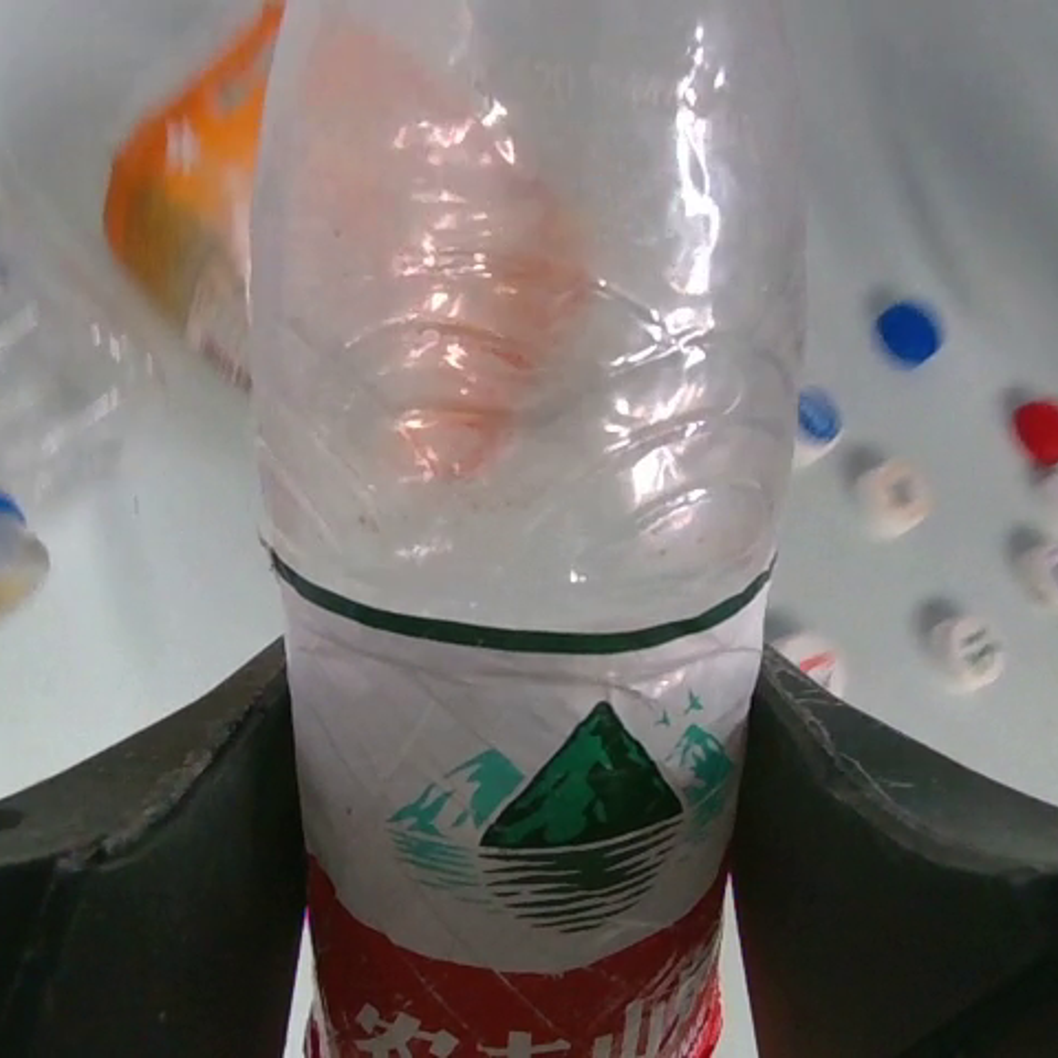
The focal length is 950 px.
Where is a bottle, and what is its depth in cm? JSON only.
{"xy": [532, 303], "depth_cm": 7.9}
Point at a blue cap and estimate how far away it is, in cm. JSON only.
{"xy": [909, 331], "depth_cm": 44.1}
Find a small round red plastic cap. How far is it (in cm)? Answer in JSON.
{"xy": [1045, 419], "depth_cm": 46.3}
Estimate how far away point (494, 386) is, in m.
0.080
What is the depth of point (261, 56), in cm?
27.8
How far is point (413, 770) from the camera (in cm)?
8.9
